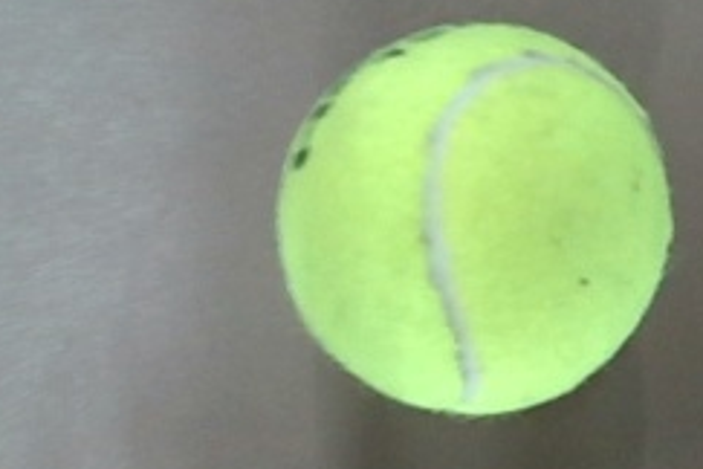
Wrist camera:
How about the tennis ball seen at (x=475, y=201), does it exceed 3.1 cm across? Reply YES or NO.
YES.
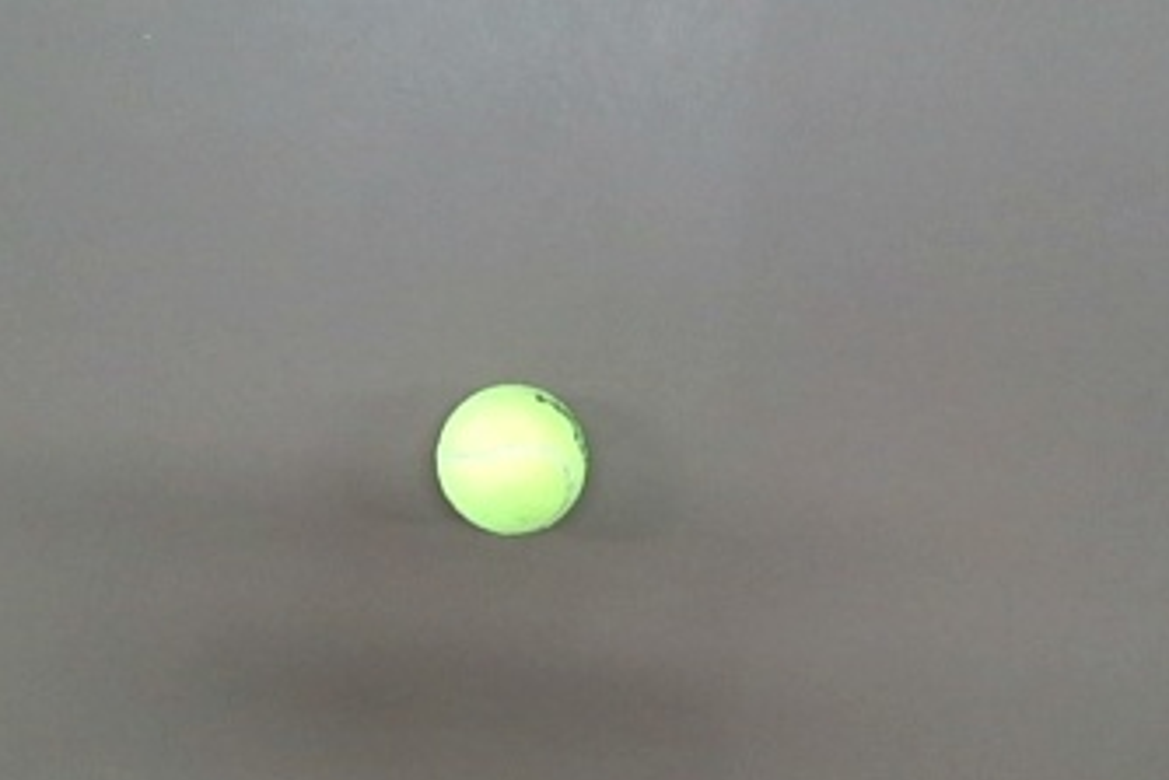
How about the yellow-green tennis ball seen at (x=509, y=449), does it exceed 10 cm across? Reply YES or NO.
NO.
